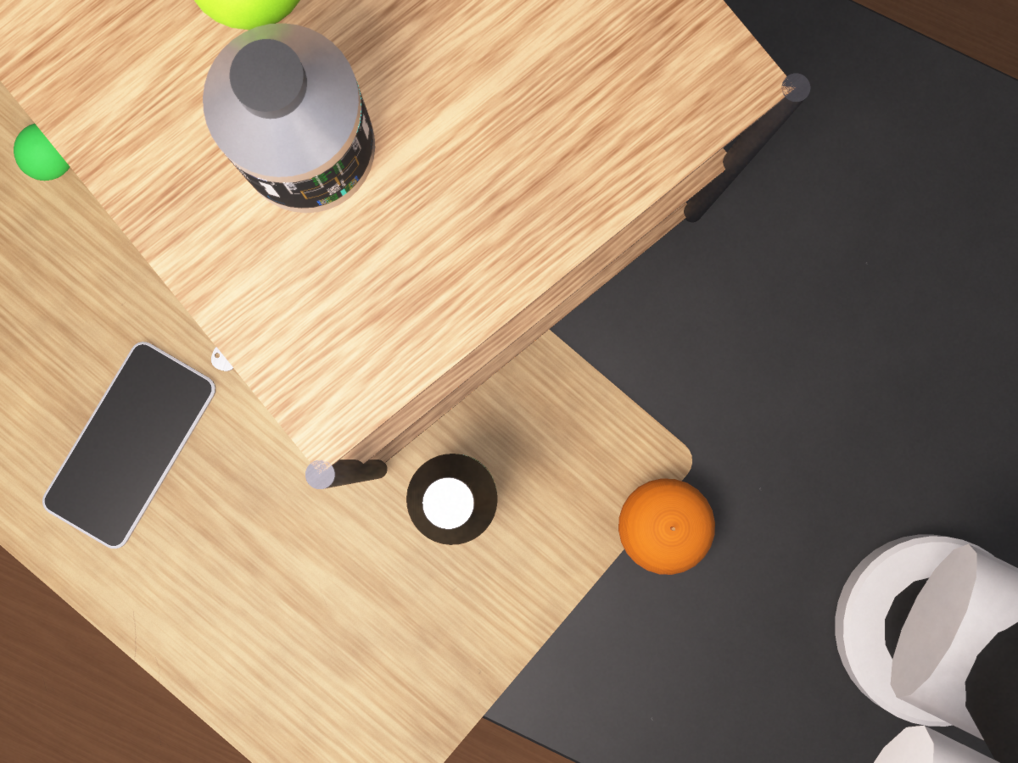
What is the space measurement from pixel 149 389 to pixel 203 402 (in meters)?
0.04

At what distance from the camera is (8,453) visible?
1.14 m

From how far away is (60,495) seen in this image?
1.13 m

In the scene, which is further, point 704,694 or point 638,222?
point 704,694

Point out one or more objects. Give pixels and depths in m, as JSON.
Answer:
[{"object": "ball", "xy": [38, 155], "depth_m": 1.105}, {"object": "bottle", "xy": [451, 498], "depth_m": 0.907}]

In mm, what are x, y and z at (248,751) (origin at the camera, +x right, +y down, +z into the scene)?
(-192, 274, 1126)

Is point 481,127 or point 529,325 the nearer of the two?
point 481,127

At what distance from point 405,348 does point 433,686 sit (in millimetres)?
449

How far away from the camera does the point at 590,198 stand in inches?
29.84

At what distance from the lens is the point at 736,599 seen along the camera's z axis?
1.14 metres

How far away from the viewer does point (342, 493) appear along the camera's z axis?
44.75 inches

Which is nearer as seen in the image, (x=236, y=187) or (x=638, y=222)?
(x=236, y=187)

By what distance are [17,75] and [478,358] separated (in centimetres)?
32.4

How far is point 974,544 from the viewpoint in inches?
43.78

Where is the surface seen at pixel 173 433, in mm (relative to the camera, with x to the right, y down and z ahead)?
(-249, 39, 1129)

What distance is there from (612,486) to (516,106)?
44.3cm

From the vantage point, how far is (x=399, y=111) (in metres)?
0.76

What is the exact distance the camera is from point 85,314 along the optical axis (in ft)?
3.74
